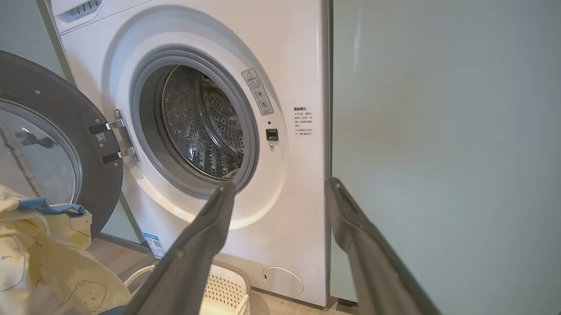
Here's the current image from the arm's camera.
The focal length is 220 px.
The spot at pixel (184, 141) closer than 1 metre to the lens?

Yes.

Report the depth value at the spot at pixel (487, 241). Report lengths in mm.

339 millimetres.

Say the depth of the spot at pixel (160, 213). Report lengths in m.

0.62 metres.

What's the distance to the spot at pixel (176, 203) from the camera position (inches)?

24 inches.

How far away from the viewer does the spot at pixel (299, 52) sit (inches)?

12 inches.

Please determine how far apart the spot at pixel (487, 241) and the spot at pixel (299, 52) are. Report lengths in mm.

429 millimetres.

